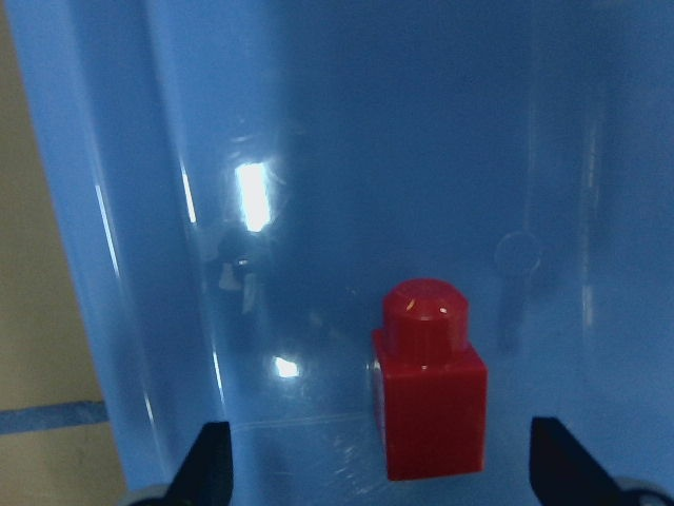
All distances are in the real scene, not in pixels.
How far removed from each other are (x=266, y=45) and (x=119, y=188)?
58mm

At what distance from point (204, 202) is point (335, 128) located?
0.047 m

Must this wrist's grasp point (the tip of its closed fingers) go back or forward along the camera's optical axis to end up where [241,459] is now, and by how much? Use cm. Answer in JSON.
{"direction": "forward", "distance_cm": 2.3}

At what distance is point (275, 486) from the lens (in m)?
0.189

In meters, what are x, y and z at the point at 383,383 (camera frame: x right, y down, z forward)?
(0.013, 0.038, 0.145)

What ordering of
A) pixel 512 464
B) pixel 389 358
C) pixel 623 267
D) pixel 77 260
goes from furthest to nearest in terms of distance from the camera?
pixel 512 464 > pixel 623 267 > pixel 389 358 > pixel 77 260

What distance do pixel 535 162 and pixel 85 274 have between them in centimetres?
13.9

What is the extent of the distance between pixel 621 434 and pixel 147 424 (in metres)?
0.178

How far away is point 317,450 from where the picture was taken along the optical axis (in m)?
0.185

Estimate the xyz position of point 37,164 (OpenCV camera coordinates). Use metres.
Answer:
(-0.091, -0.027, 0.147)

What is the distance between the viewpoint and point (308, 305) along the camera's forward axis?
0.167 m

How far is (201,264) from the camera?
6.28 inches

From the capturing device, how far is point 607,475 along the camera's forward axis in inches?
4.39

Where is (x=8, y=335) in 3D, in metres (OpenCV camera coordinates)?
(-0.111, 0.027, 0.163)

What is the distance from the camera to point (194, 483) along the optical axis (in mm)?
113

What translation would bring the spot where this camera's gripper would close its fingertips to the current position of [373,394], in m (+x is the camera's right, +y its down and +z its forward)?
(0.000, -0.006, 0.019)

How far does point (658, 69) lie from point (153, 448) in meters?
0.196

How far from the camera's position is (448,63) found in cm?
14.7

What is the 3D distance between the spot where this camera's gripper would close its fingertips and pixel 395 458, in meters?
0.012

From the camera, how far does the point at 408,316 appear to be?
147mm

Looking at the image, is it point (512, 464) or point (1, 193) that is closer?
point (1, 193)

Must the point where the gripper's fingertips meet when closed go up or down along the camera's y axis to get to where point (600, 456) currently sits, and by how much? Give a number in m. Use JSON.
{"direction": "down", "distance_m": 0.024}

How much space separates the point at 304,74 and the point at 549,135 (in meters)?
0.080

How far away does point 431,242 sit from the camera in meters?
0.164

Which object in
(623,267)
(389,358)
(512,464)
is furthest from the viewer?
(512,464)

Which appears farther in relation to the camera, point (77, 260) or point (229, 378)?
point (229, 378)
